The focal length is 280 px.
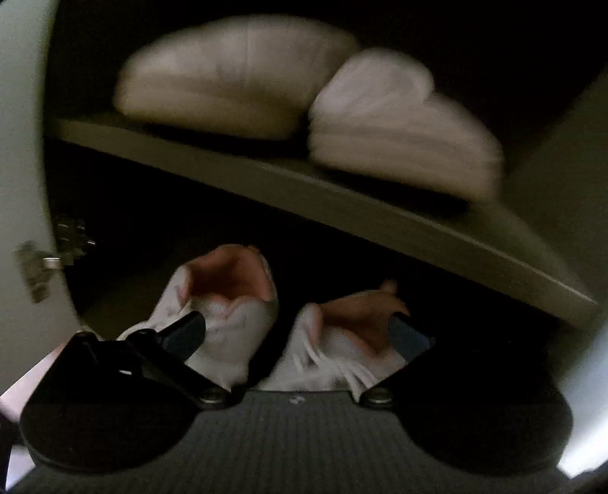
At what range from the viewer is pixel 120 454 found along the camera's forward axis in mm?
32

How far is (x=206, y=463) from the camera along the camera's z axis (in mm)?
36

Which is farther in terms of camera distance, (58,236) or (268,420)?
(58,236)

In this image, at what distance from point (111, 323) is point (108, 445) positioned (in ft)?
0.78

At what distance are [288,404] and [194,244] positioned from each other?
31.9 centimetres

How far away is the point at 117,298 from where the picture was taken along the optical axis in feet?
0.80

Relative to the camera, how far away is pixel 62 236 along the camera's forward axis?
193 mm

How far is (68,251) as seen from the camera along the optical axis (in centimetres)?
20.3

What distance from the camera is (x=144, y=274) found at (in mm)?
281

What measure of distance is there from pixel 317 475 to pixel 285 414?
19 millimetres

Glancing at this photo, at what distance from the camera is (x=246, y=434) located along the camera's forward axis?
4.5 cm

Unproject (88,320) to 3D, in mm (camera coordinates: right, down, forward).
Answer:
(-208, 74, 214)

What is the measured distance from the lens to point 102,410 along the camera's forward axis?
42 millimetres

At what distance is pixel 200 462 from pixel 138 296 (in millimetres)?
265

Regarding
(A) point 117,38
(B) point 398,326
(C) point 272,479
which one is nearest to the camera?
(C) point 272,479

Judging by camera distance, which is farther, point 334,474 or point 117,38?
point 117,38

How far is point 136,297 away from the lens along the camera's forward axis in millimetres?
252

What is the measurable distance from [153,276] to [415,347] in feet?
0.91

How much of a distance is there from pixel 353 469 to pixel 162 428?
3.7 centimetres

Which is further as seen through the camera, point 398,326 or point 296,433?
point 398,326

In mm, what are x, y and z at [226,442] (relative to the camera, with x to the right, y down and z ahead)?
(-14, 37, 42)

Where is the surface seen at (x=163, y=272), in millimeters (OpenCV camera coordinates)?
(-153, 31, 291)

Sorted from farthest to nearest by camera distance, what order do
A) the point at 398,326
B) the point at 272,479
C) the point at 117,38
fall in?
the point at 117,38
the point at 398,326
the point at 272,479
